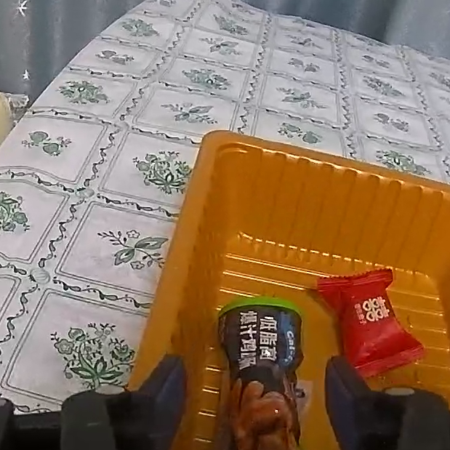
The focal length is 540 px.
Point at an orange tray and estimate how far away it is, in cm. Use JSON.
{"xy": [270, 217], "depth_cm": 37.5}
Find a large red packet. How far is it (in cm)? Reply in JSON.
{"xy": [374, 341], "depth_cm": 30.7}
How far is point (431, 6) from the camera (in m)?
0.75
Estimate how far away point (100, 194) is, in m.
0.39
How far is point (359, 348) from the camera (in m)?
0.31
